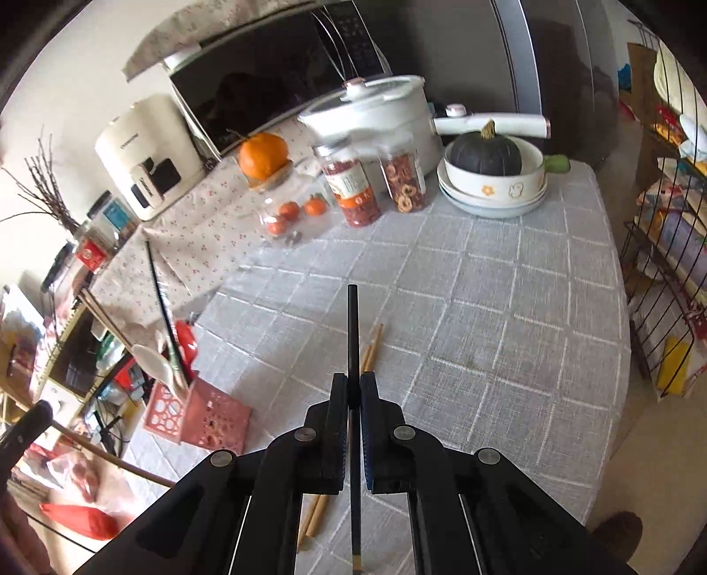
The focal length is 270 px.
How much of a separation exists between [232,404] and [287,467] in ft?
0.820

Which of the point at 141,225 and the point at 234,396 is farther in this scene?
the point at 141,225

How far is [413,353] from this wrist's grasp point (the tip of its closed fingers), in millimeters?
153

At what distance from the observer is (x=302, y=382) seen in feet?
0.970

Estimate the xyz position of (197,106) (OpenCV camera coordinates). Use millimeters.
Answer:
(-322, -418, 365)

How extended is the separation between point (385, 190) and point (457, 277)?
20.3cm

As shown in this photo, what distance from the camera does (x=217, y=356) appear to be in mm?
368

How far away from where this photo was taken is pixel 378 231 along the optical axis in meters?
0.395

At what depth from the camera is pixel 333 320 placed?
33.0 centimetres

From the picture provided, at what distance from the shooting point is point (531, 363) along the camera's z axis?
0.218 meters

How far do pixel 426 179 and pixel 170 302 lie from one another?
0.696m

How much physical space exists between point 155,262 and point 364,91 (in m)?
0.618

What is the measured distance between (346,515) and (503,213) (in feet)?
1.292

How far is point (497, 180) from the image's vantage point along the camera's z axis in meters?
0.271

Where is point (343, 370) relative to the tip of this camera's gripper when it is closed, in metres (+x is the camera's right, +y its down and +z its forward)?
(-0.014, 0.027, 0.159)

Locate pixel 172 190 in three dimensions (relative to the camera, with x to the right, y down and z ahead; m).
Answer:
(-0.436, -0.287, 0.495)

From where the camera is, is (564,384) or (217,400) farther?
(217,400)

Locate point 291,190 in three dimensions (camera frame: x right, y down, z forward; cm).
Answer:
(-10.0, -19.2, 39.4)

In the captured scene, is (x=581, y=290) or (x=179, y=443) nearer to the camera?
(x=179, y=443)

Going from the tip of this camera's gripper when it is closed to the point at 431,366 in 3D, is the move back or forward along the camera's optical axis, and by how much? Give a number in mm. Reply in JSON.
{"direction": "forward", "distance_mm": 127}

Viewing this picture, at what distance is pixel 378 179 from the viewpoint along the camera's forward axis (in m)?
0.391

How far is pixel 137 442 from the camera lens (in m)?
0.328

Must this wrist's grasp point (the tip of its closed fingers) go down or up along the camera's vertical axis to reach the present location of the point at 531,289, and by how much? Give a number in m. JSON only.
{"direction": "up", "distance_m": 0.061}

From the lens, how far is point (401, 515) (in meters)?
0.184

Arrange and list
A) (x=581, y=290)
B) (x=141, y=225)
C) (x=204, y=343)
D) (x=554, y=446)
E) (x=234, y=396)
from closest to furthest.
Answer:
(x=554, y=446) → (x=581, y=290) → (x=234, y=396) → (x=204, y=343) → (x=141, y=225)

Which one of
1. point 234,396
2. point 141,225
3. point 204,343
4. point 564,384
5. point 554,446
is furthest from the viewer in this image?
point 141,225

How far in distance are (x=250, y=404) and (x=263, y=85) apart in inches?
23.87
